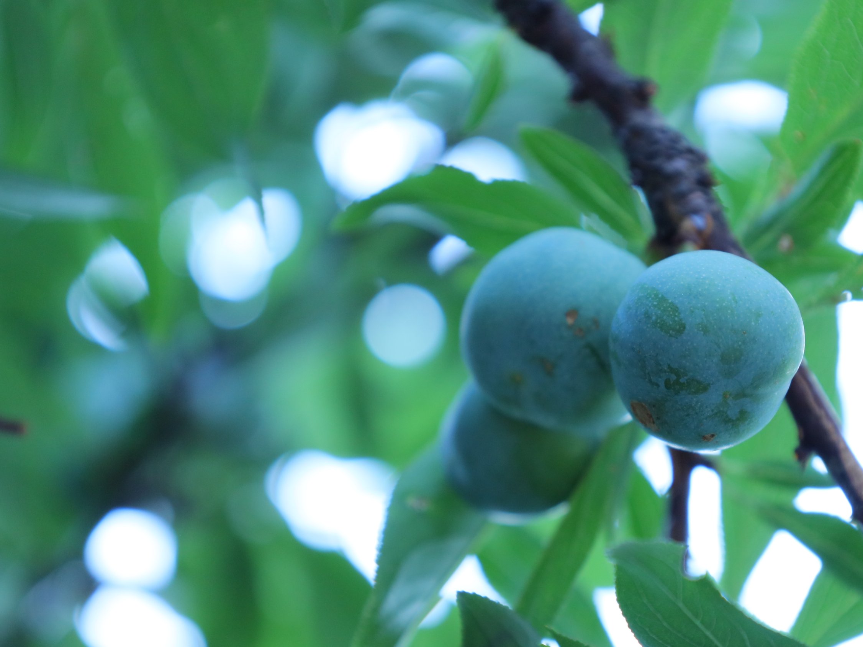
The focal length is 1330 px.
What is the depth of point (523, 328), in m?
0.209
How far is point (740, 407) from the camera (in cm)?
18.3
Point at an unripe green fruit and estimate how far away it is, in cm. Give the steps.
Location: (549, 327)
Edges: (539, 423), (560, 228)
Size in pixels = sqrt((560 - 539)^2 + (423 - 228)^2) = 196 px
Real size: about 3.1 cm
Depth = focal length * real size / size in pixels = 1330 * 3.1 / 196 = 21.0 cm
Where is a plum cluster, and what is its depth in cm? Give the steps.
Location: (607, 362)
Edges: (449, 412), (795, 306)
Size in pixels = sqrt((795 - 449)^2 + (412 - 306)^2) = 362 px
Real size: about 5.6 cm
Depth = focal length * real size / size in pixels = 1330 * 5.6 / 362 = 20.6 cm
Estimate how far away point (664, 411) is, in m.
0.183
